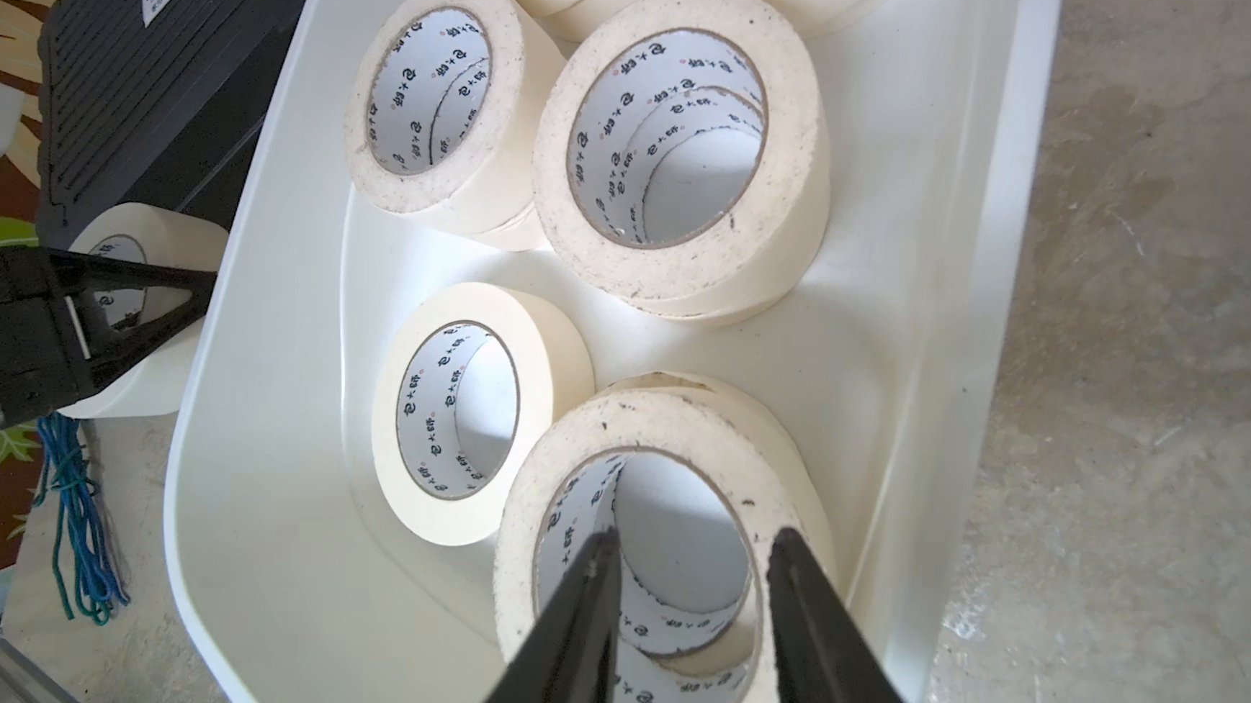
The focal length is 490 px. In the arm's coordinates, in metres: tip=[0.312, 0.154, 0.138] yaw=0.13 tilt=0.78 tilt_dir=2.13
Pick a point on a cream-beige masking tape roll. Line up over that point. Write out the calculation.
Cream-beige masking tape roll: at (487, 362)
Where the gripper would land: (757, 508)
Gap right in the picture ≈ -0.176 m
Gap up in the picture ≈ 0.048 m
Picture right, in the arm's axes = (cos(yaw), sin(yaw)) = (cos(0.13), sin(0.13)) = (0.992, 0.130)
Picture up, in the arm's axes = (-sin(yaw), cos(yaw)) = (-0.130, 0.992)
Move = gap right * picture right + gap up * picture up = -0.176 * (0.992, 0.130) + 0.048 * (-0.130, 0.992) = (-0.181, 0.025) m
Goal = tip + move = (0.312, 0.154) + (-0.181, 0.025) = (0.131, 0.179) m
Length of the move = sqrt((-0.181)^2 + 0.025^2) = 0.183 m
Lined up already (within 0.02 m)? 0.183 >= 0.02, so no
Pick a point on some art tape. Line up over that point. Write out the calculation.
Art tape: at (463, 62)
Where the gripper would land: (757, 508)
Gap right in the picture ≈ -0.170 m
Gap up in the picture ≈ 0.200 m
Picture right, in the arm's axes = (cos(yaw), sin(yaw)) = (cos(0.13), sin(0.13)) = (0.992, 0.130)
Picture up, in the arm's axes = (-sin(yaw), cos(yaw)) = (-0.130, 0.992)
Move = gap right * picture right + gap up * picture up = -0.170 * (0.992, 0.130) + 0.200 * (-0.130, 0.992) = (-0.195, 0.176) m
Goal = tip + move = (0.312, 0.154) + (-0.195, 0.176) = (0.117, 0.330) m
Length of the move = sqrt((-0.195)^2 + 0.176^2) = 0.263 m
Lined up already (within 0.02 m)? 0.263 >= 0.02, so no
